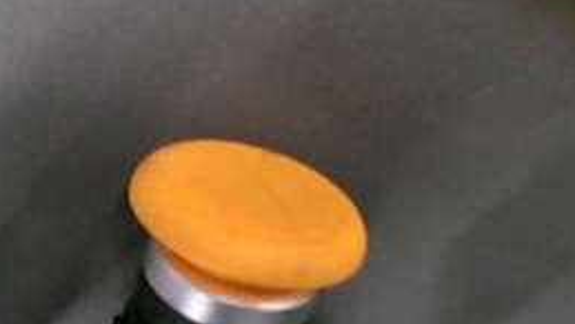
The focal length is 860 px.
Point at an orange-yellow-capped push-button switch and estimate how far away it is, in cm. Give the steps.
Position in the image: (251, 220)
Endpoints: (138, 217), (360, 217)
Size in pixels = 360 - 138 = 222 px
Physical size ≈ 3.6 cm
Depth = focal length × physical size / size in pixels = 860 × 3.6 / 222 = 13.9 cm
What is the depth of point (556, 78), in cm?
15.3
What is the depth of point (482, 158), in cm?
15.7
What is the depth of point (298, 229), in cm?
13.6
